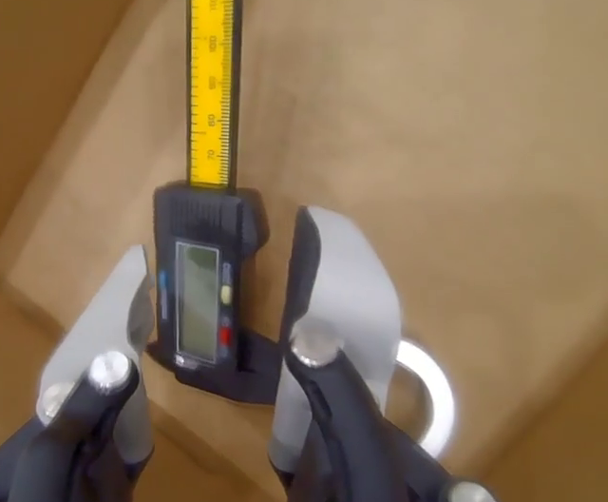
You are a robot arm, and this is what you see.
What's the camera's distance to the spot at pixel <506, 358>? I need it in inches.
6.4

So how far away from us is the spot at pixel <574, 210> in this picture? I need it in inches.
6.3

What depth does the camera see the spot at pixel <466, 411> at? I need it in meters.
0.166

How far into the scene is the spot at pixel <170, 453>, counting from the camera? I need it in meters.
0.160

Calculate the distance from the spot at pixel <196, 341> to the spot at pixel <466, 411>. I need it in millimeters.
96

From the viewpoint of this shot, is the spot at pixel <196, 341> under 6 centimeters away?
nope

